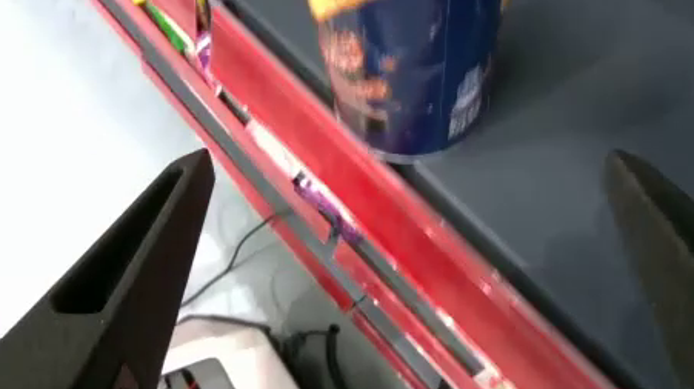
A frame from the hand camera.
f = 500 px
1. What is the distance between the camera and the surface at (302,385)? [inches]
41.3in.
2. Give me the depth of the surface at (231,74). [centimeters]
27.5cm.
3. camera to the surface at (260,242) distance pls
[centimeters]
119.2cm.
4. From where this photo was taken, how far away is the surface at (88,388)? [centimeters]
7.3cm.
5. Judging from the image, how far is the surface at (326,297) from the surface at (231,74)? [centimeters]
88.4cm.
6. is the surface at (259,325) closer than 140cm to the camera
Yes.
